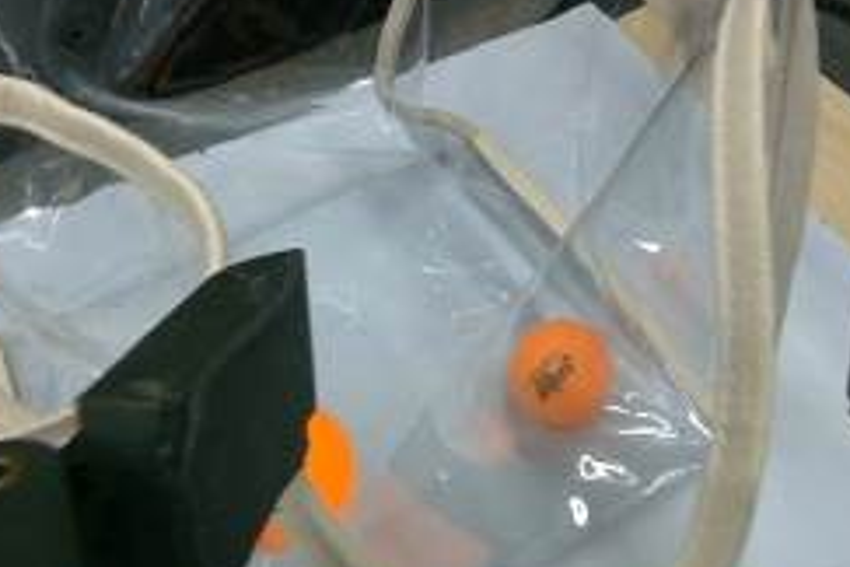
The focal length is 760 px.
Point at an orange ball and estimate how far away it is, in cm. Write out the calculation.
Location: (561, 358)
Edges: (561, 320), (561, 425)
Size in pixels = 425 - 320 = 105 px
Physical size ≈ 4.0 cm
Depth = focal length * physical size / size in pixels = 760 * 4.0 / 105 = 29.0 cm
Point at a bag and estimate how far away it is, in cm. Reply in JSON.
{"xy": [421, 57], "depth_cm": 33.7}
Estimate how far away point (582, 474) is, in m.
0.292
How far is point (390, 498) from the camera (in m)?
0.286
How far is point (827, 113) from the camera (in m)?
0.438
